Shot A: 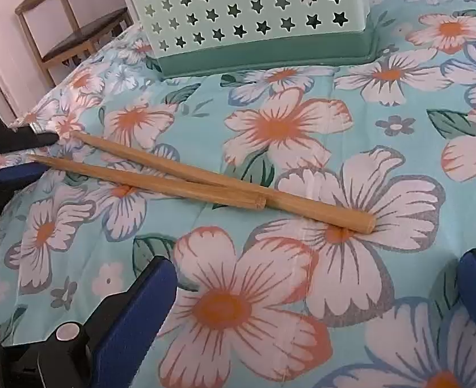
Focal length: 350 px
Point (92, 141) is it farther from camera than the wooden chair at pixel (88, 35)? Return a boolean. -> False
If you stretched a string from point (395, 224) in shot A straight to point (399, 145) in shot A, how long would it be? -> 4.4 centimetres.
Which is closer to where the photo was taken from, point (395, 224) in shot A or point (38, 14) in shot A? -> Point (395, 224) in shot A.
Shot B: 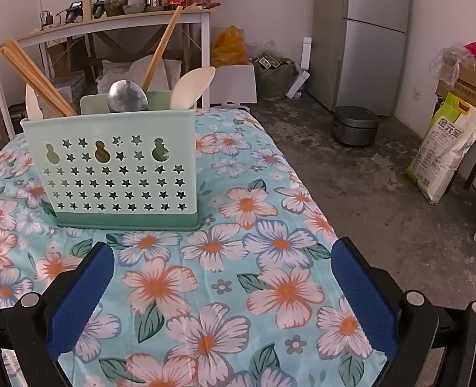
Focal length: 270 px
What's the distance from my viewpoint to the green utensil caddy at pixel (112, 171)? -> 24.4 centimetres.
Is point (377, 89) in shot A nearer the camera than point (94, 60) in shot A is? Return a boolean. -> True
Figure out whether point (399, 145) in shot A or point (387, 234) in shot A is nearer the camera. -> Point (387, 234) in shot A.
